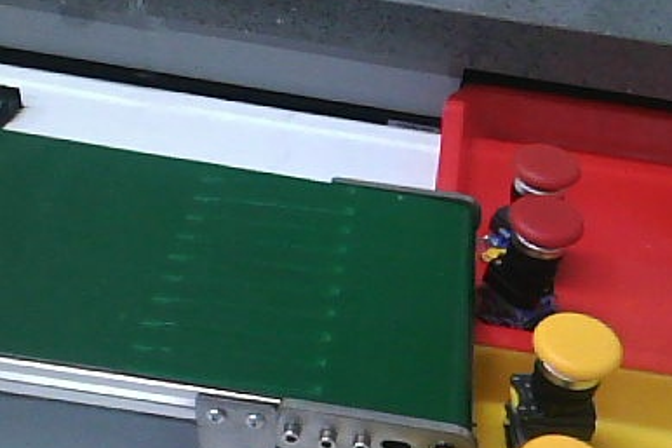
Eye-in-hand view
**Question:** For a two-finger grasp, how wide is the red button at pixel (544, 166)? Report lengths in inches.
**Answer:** About 1.3 inches across.

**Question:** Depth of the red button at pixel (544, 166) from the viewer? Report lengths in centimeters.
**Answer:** Somewhere near 46.1 centimeters.

